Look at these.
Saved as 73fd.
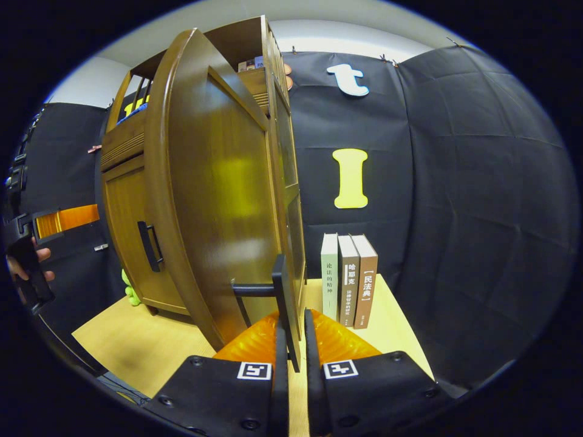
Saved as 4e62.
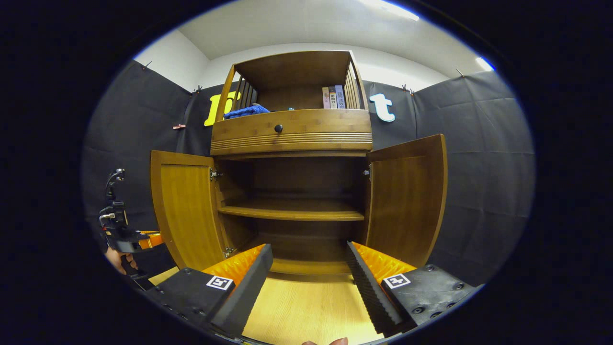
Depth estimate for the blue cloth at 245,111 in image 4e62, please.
0.492 metres
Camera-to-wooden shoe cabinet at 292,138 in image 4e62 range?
0.441 metres
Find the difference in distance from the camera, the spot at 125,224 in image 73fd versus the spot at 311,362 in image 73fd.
0.327 metres
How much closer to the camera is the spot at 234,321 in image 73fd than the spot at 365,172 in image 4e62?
0.304 metres
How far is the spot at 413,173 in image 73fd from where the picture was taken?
0.837 metres
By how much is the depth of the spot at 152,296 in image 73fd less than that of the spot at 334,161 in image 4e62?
0.347 metres
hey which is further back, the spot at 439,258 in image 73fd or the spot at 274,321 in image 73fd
the spot at 439,258 in image 73fd
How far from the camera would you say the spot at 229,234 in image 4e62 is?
0.549 metres
